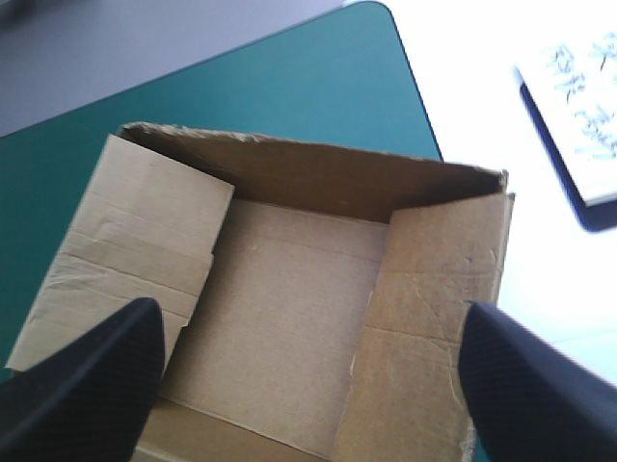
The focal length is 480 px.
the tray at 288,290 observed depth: 39.6 centimeters
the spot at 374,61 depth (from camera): 45.4 centimeters
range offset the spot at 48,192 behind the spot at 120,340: 43.0 centimeters
